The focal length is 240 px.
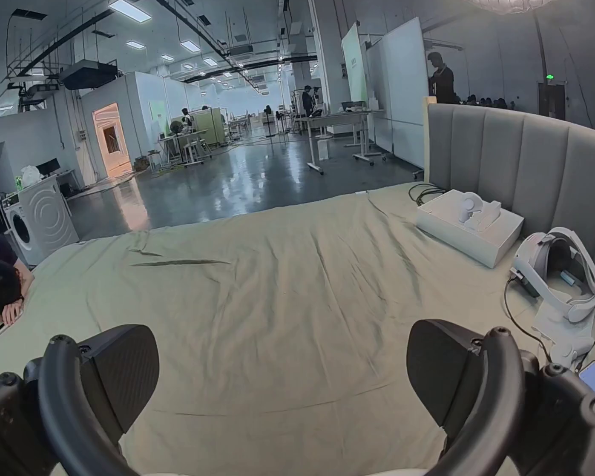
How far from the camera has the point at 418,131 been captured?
249.1 cm

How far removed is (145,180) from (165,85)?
360.6 centimetres

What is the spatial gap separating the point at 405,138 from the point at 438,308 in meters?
3.06

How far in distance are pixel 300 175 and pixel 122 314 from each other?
293.5cm

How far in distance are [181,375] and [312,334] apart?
252 millimetres

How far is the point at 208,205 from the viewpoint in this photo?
267.3 cm

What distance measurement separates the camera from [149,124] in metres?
5.59

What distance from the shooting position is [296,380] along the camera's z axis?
354 mm

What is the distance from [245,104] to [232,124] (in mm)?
694

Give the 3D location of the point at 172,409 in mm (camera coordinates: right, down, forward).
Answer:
(-195, 289, 301)

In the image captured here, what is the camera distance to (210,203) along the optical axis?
107.29 inches

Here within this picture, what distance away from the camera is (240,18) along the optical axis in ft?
16.51

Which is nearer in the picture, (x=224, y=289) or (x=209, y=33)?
(x=224, y=289)

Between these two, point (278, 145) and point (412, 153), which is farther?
point (278, 145)

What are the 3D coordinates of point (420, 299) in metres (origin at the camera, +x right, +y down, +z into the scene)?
(0.258, 0.134, 0.464)

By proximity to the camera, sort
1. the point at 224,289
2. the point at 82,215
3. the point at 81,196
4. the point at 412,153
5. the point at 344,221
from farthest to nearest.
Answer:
1. the point at 81,196
2. the point at 82,215
3. the point at 412,153
4. the point at 344,221
5. the point at 224,289

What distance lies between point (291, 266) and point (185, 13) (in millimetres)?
7291

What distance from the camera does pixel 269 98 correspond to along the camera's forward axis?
616.0cm

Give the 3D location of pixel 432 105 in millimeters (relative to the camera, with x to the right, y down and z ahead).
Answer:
(585, -540, 829)

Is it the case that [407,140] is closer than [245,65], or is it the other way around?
[407,140]

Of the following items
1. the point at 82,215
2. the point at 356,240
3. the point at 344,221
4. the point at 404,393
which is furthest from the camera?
the point at 82,215

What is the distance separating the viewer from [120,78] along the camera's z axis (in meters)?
4.69

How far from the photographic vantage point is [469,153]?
0.69m
